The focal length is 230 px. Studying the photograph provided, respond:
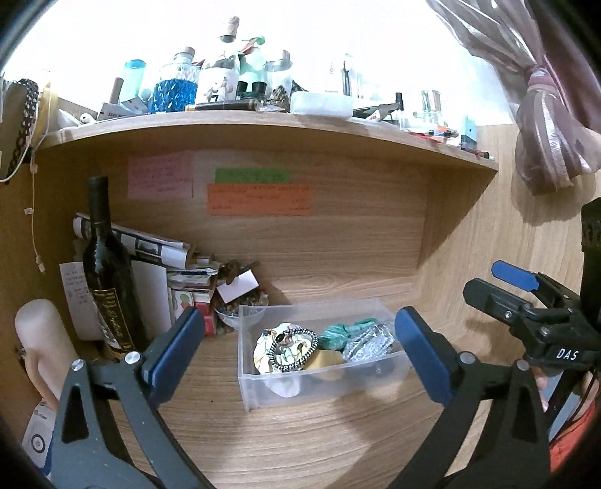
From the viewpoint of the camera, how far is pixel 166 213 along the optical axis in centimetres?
39.7

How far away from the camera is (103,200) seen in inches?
7.55

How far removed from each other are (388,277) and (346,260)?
0.457 feet

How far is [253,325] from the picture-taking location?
0.38 meters

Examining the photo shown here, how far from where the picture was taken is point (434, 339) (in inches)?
3.00

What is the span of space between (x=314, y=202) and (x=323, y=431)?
40.2 cm

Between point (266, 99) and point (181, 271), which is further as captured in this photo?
point (181, 271)

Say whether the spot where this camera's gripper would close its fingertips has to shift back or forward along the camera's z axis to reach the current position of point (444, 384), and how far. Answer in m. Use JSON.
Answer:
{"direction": "back", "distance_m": 0.073}

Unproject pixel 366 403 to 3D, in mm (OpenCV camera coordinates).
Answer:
(93, 223, 255)

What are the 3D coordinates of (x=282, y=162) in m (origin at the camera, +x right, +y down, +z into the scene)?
(-0.034, -0.156, 0.428)

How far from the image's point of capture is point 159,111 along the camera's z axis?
20.1 centimetres

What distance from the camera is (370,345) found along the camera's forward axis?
274 millimetres

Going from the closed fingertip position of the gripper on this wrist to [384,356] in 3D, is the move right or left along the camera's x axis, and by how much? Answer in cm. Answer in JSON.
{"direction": "right", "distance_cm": 11.1}

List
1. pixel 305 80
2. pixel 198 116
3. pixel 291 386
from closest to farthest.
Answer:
pixel 198 116 → pixel 291 386 → pixel 305 80

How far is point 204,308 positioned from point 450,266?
20.66 inches

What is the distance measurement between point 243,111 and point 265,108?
26 millimetres

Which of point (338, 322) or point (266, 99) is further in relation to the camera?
point (338, 322)

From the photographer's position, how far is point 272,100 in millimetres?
246

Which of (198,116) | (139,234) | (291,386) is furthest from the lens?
(139,234)

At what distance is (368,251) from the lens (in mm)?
527

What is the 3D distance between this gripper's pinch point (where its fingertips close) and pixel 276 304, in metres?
0.39

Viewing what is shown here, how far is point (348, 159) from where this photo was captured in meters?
0.46

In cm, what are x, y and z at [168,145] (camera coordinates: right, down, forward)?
(-20.9, -15.6, 30.1)

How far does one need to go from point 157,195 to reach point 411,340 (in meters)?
0.46

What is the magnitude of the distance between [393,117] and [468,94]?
1.189 ft

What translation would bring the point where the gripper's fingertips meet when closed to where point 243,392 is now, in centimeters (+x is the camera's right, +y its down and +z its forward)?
(-6.5, 13.8, 9.1)
